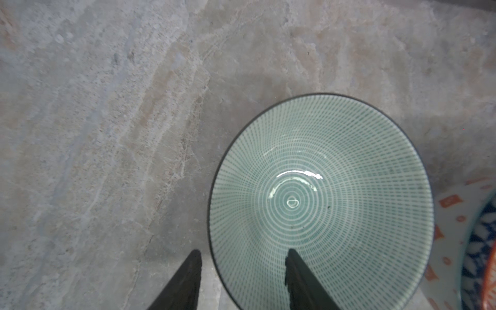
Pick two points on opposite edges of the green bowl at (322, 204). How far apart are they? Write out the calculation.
Real span ≈ 11.0 cm
Edges: (209, 202), (432, 202)
Span in pixels = 432 - 209 = 223 px
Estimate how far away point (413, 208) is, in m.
0.09
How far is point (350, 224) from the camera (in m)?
0.11
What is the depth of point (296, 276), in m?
0.08
